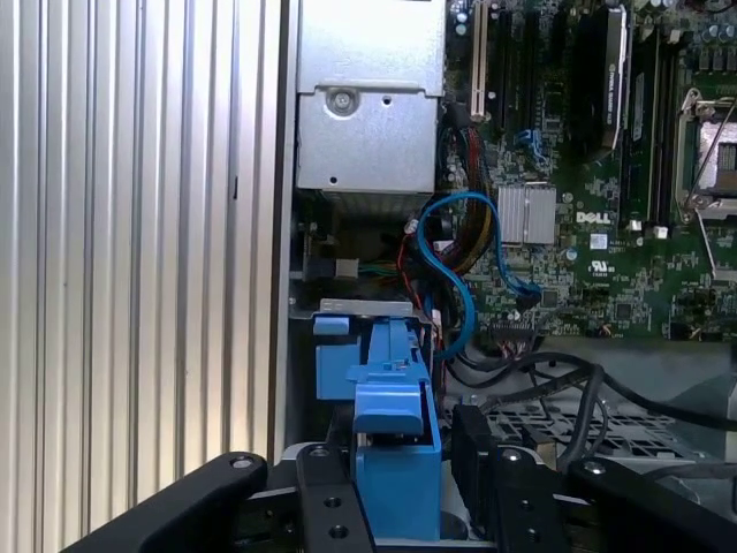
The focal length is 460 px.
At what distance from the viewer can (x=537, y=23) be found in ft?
1.116

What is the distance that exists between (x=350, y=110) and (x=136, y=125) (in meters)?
0.252

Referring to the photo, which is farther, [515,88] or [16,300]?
[16,300]

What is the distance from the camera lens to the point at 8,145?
1.228 ft

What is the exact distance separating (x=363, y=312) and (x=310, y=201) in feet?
0.210

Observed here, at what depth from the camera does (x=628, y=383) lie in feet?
1.192

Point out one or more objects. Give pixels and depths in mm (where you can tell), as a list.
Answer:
- motherboard [600,230]: 347 mm
- looping blue cable [466,309]

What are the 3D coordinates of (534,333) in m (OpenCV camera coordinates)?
(0.125, 0.039, 0.344)

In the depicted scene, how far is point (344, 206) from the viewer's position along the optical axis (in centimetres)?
25.7

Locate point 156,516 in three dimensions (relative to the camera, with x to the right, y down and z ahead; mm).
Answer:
(-40, 44, 84)

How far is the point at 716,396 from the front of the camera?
280 millimetres

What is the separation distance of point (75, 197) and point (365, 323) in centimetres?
30.0

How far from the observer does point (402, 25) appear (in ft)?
0.665

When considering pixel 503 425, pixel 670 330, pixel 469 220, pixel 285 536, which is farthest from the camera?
pixel 670 330

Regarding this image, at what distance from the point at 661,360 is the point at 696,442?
8.6 cm

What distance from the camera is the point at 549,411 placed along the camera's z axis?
0.355 m

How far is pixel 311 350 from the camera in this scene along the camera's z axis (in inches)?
9.33

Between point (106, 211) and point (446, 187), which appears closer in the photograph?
point (446, 187)
